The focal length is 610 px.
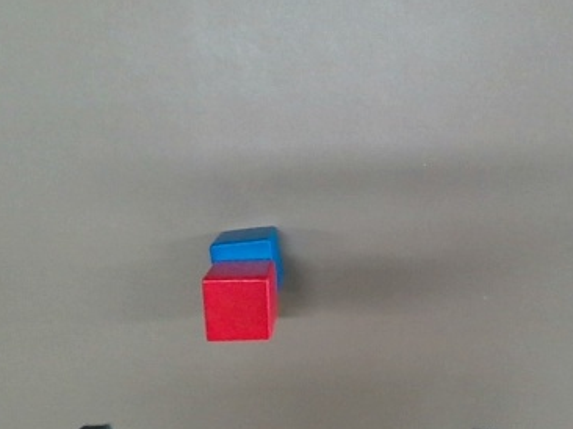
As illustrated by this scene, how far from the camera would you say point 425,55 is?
19.58 inches

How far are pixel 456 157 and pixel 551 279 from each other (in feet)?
0.465

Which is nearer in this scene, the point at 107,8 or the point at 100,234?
the point at 107,8

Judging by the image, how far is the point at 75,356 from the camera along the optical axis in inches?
22.71

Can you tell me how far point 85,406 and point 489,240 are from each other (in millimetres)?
406

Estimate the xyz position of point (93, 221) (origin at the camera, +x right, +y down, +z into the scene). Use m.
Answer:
(-0.169, 0.006, 0.550)

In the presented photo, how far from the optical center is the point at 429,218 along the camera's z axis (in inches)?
20.60

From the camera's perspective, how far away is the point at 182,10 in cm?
50.8

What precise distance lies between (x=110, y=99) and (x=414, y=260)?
29.6 cm

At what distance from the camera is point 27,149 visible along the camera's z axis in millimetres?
543

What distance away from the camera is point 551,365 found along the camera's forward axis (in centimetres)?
53.8

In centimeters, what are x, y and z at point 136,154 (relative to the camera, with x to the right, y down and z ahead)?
(-12.8, -5.2, 53.5)

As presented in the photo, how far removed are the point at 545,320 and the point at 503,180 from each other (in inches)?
5.34

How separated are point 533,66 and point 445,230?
157 millimetres

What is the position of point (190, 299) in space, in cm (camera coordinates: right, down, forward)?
(-8.6, 7.7, 55.7)

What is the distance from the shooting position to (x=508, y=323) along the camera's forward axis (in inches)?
21.04

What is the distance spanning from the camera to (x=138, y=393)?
0.579m

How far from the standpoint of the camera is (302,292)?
546mm

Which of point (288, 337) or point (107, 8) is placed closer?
point (107, 8)
